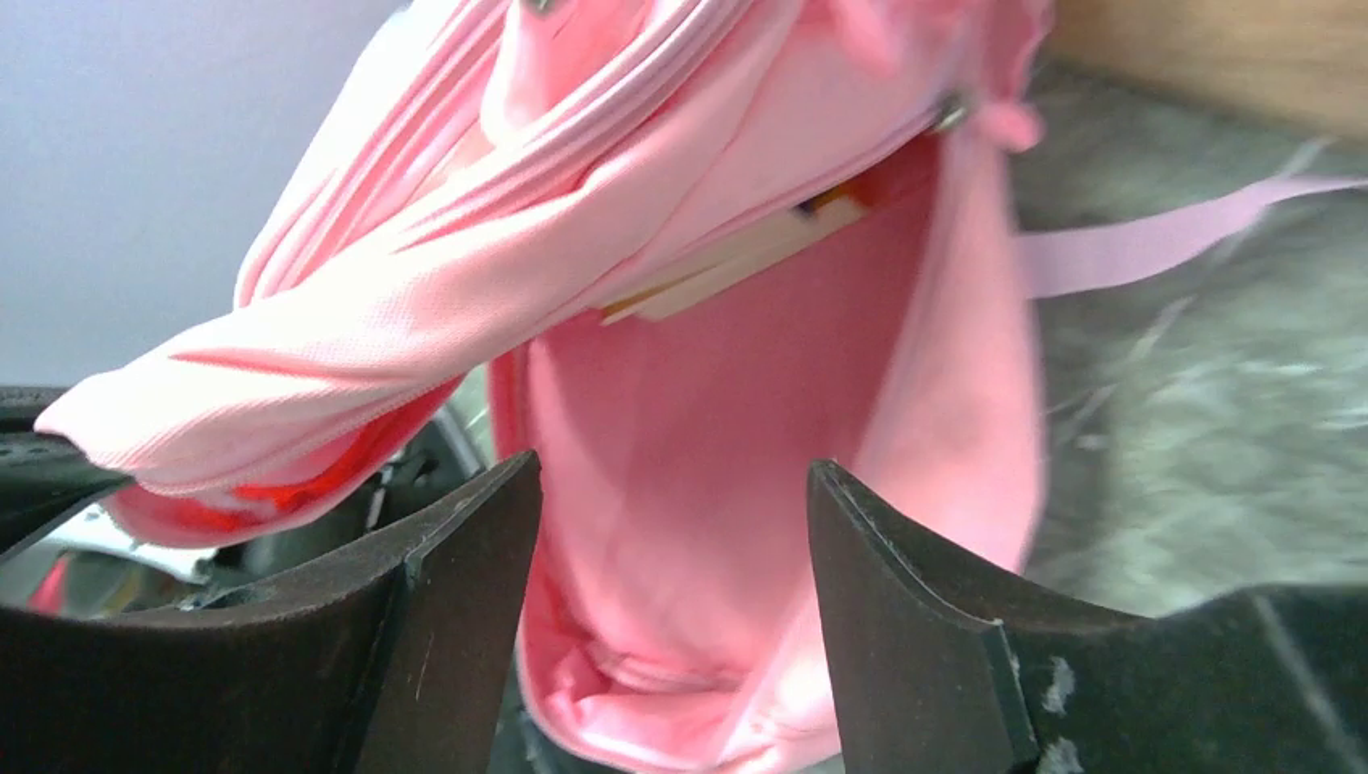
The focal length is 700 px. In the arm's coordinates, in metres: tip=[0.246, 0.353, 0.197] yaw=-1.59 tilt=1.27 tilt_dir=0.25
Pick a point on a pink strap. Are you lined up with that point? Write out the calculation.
Pink strap: at (1104, 257)
Where the gripper would land if it went straight down: (978, 534)
Gap right in the picture ≈ 0.062 m
Gap up in the picture ≈ 0.105 m
Picture right, in the arm's axes = (cos(yaw), sin(yaw)) = (cos(-1.59), sin(-1.59)) = (-0.019, -1.000)
Picture up, in the arm's axes = (-sin(yaw), cos(yaw)) = (1.000, -0.019)
Move = gap right · picture right + gap up · picture up = 0.062 · (-0.019, -1.000) + 0.105 · (1.000, -0.019) = (0.104, -0.064) m
New position = tip + move = (0.246, 0.353) + (0.104, -0.064) = (0.350, 0.289) m
Length of the move = √(0.104² + (-0.064)²) = 0.122 m
Lined up (within 0.02 m)? 0.122 ≥ 0.02, so no
